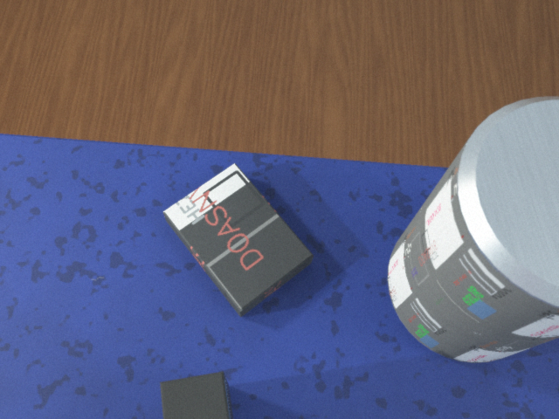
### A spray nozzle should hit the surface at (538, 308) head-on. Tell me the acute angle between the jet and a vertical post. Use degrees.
90

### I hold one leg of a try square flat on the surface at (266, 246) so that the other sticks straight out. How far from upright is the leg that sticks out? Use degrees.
0

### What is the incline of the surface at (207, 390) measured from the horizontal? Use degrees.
0

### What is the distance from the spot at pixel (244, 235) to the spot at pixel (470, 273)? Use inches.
4.5

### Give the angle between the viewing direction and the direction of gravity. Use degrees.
23

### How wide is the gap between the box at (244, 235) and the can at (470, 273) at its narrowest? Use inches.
1.4

